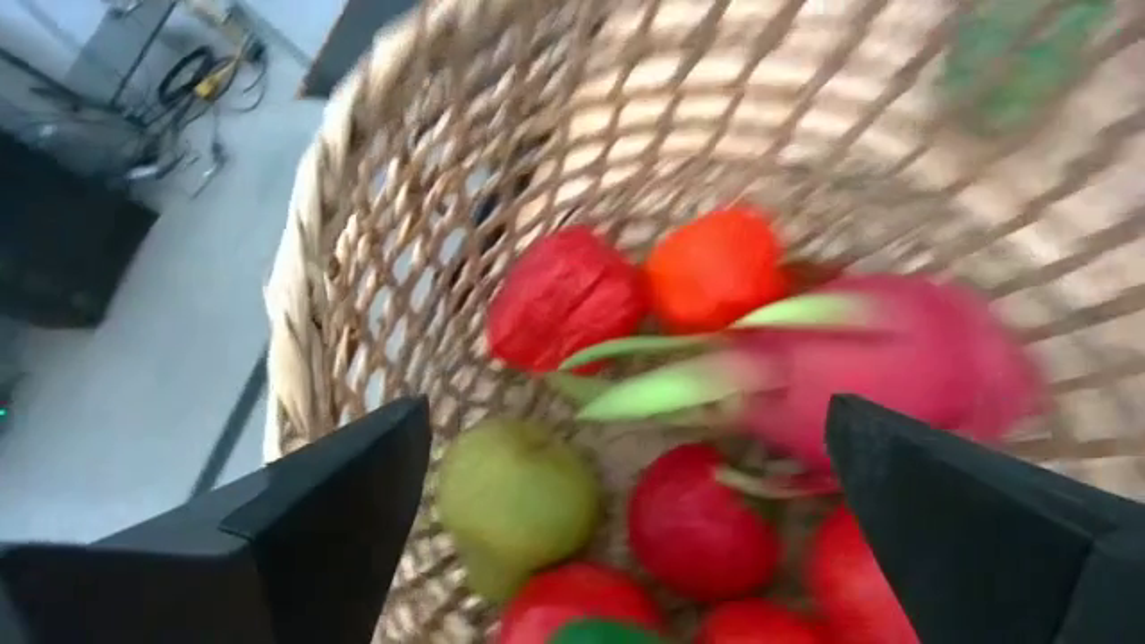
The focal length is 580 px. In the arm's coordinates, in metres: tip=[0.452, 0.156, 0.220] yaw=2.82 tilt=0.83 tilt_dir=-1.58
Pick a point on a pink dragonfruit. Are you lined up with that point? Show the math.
Pink dragonfruit: pixel (895, 365)
Where the gripper would land if lowered straight down: (719, 517)
Gap right in the image: about 0.071 m
Gap up in the image: about 0.046 m
Image right, in the arm's axes = (cos(yaw), sin(yaw)) = (cos(2.82), sin(2.82)) = (-0.949, 0.316)
Image up, in the arm's axes = (-sin(yaw), cos(yaw)) = (-0.316, -0.949)
Move = gap right * image right + gap up * image up = 0.071 * (-0.949, 0.316) + 0.046 * (-0.316, -0.949) = (-0.082, -0.021) m
Goal = tip + move = (0.452, 0.156) + (-0.082, -0.021) = (0.370, 0.135) m
Distance to move = sqrt((-0.082)^2 + (-0.021)^2) = 0.085 m
Lined up (within 0.02 m)? 0.085 >= 0.02, so no
